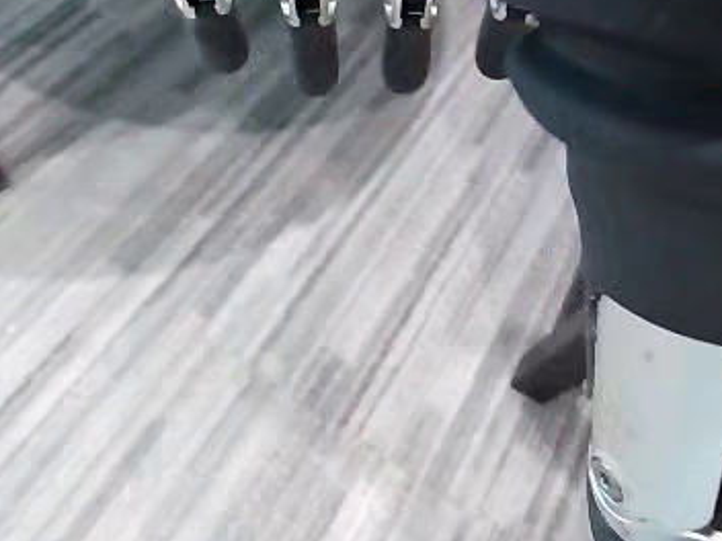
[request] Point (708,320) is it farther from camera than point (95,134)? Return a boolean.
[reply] false
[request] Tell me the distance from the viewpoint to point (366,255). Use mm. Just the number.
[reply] 653
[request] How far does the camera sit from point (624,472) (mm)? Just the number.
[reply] 132
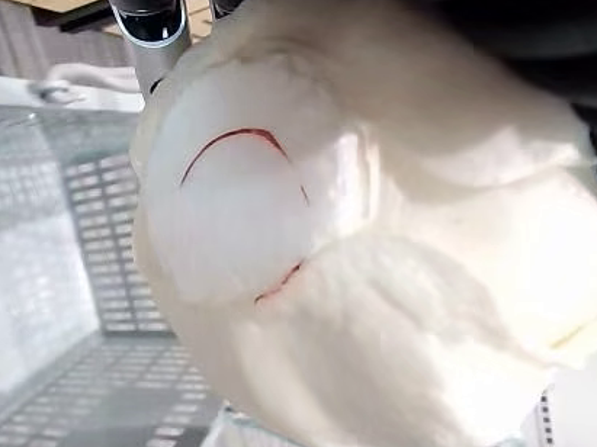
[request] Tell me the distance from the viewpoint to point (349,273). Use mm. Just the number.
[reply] 68
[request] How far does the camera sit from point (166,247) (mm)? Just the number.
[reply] 78
